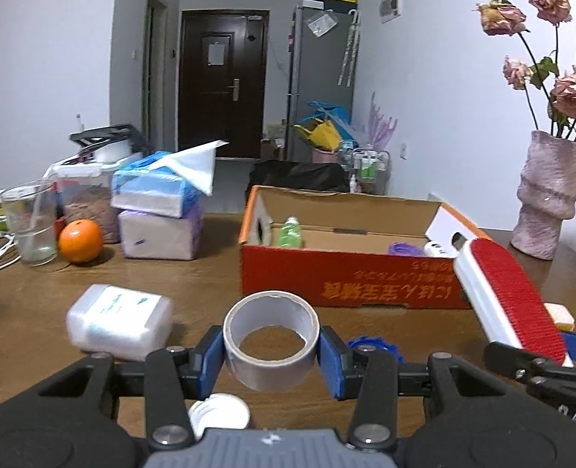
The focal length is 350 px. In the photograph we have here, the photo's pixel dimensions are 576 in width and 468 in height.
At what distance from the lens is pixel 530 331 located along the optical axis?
6.75 inches

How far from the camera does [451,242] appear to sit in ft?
1.663

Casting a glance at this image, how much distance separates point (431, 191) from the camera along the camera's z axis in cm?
155.8

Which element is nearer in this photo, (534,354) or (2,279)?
(534,354)

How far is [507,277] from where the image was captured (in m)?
0.212

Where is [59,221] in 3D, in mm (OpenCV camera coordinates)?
(-361, -24, 462)

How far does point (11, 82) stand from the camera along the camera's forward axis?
2.004 meters

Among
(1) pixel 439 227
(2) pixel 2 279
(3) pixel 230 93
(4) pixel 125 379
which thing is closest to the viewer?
(4) pixel 125 379

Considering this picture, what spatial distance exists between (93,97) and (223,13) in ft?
8.544

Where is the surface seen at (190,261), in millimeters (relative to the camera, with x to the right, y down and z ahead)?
(-130, 36, 448)

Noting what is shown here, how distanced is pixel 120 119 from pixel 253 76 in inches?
90.33

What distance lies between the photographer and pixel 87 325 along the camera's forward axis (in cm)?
25.0

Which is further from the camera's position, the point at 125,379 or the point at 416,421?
the point at 416,421

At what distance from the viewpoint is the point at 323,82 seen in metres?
2.827

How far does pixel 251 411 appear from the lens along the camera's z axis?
0.238 m

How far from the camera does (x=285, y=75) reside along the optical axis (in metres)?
4.344

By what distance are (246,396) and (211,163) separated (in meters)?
0.324

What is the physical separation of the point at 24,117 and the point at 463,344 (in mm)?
3205

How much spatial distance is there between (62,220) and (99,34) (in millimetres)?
2431

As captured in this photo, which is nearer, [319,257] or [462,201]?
[319,257]

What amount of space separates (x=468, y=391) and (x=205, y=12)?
16.300 feet

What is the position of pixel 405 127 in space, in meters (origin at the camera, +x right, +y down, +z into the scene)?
(0.677, -0.617, 1.851)

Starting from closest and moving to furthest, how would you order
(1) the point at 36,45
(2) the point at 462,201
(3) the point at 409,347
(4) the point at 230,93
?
1. (3) the point at 409,347
2. (2) the point at 462,201
3. (1) the point at 36,45
4. (4) the point at 230,93
